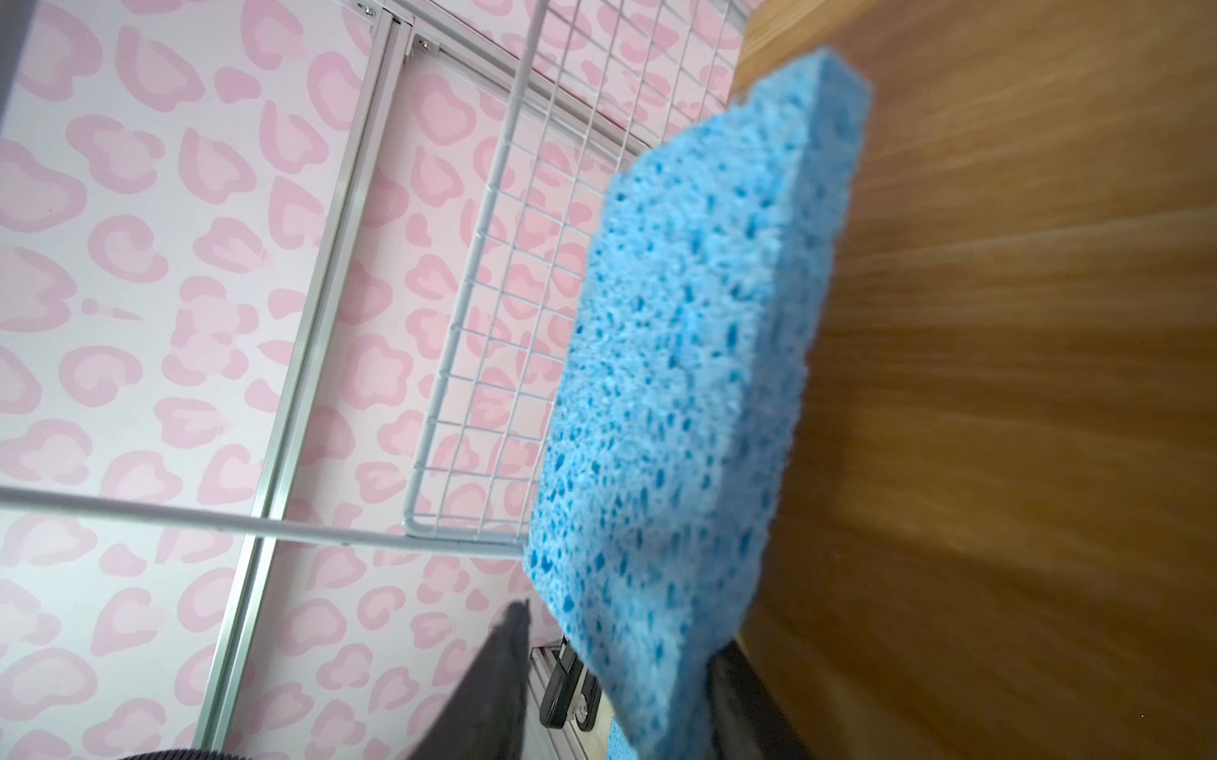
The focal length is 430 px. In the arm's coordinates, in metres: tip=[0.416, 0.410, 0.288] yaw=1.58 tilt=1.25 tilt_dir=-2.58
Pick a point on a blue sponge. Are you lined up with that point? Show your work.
Blue sponge: at (724, 212)
Where the gripper would land if lowered vertically: (606, 624)
Gap right in the image ≈ 0.054 m
Gap up in the image ≈ 0.067 m
Image right, in the arm's axes = (cos(yaw), sin(yaw)) = (cos(1.58), sin(1.58)) = (-0.009, 1.000)
Image up, in the arm's axes = (-sin(yaw), cos(yaw)) = (-1.000, -0.009)
Move = gap right × image right + gap up × image up = 0.054 × (-0.009, 1.000) + 0.067 × (-1.000, -0.009) = (-0.067, 0.053) m
Goal = tip + move = (0.416, 0.410) + (-0.067, 0.053) = (0.349, 0.463) m
Length of the move = √((-0.067)² + 0.053²) = 0.085 m
Lined up (within 0.02 m)? 0.085 ≥ 0.02, so no
